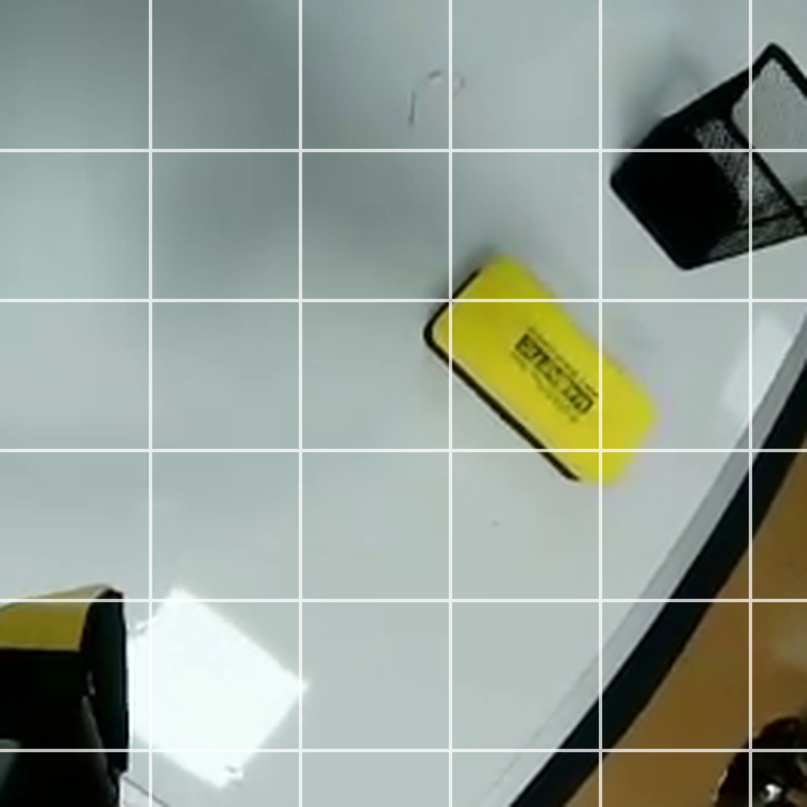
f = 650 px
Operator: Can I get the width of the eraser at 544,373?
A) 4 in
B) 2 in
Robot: B) 2 in
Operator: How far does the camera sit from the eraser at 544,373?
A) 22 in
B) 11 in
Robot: B) 11 in
